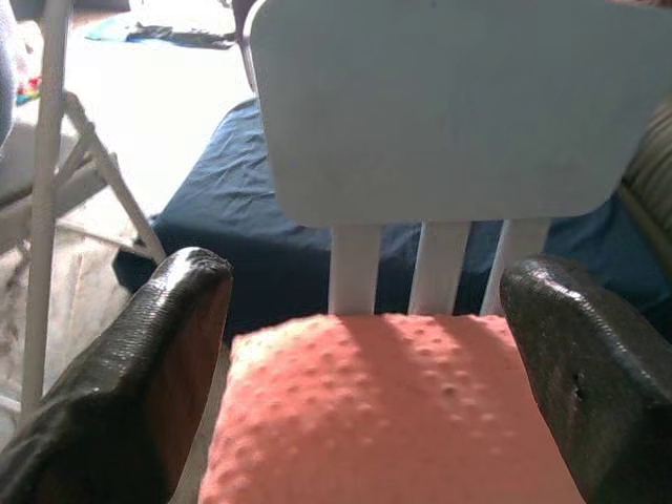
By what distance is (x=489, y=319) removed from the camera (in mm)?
463

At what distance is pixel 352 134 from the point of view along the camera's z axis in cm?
35.5

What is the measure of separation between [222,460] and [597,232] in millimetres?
822

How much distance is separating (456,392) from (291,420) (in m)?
0.146

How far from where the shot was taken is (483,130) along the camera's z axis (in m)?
0.374

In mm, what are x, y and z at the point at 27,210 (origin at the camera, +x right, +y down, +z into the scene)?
(-353, -48, 483)

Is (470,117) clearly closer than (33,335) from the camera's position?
Yes

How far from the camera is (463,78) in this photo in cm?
34.6

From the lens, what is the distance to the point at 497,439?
1.176ft

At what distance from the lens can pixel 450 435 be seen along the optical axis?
0.358 metres

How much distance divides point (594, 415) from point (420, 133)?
32.4 cm

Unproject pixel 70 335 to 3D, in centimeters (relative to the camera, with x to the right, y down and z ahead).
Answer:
(-53.8, 16.4, 85.6)

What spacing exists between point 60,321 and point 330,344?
2.389 feet

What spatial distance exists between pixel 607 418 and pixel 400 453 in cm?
31.2

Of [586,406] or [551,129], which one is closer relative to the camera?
[586,406]

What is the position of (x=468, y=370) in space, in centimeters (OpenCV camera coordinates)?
(11.9, 10.8, 39.9)

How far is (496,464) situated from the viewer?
34.7 cm

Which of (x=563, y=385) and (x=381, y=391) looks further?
(x=381, y=391)

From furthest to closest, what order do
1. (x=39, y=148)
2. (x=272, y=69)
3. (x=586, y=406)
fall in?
(x=39, y=148) → (x=272, y=69) → (x=586, y=406)

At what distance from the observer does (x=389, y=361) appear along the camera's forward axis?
39.8 cm

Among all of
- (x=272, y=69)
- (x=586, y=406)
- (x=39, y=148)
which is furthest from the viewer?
(x=39, y=148)

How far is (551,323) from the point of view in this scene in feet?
0.266

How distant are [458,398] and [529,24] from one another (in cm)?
31.3
